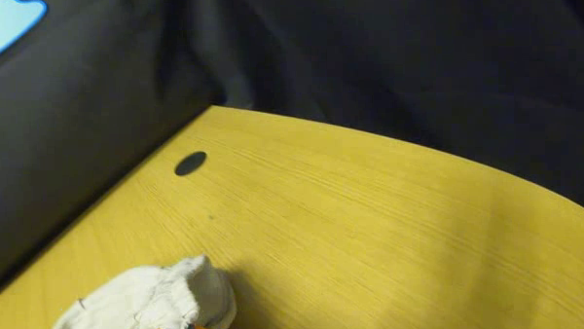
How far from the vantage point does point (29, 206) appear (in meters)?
0.395

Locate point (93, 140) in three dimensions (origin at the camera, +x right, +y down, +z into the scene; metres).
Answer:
(-0.340, -0.057, 0.471)

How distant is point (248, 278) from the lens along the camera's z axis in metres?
0.254

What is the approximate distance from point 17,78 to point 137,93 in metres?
0.228

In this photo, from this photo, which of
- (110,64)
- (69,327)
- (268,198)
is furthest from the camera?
(110,64)

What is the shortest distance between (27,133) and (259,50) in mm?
576

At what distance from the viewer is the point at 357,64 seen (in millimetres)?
708

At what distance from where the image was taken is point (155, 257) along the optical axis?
1.027 feet

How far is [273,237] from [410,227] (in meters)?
0.127

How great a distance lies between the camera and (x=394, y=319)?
182 millimetres

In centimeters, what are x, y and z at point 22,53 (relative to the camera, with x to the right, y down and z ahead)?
(-41.2, -23.9, 35.1)

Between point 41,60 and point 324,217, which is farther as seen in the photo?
point 41,60

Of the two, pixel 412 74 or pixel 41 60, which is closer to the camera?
pixel 41 60

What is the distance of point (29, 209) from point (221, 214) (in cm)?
36.7

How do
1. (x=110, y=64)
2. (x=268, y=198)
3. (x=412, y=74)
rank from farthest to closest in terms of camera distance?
(x=412, y=74) → (x=110, y=64) → (x=268, y=198)

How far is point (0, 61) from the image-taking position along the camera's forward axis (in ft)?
1.061

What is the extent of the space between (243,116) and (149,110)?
7.14 inches

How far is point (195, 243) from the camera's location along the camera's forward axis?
314 millimetres

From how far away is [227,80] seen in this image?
700mm

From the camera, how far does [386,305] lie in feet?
0.636

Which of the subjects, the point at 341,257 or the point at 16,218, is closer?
the point at 341,257

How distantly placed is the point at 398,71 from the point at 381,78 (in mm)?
52

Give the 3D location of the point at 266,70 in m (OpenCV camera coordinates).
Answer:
(-0.050, -0.271, 0.777)
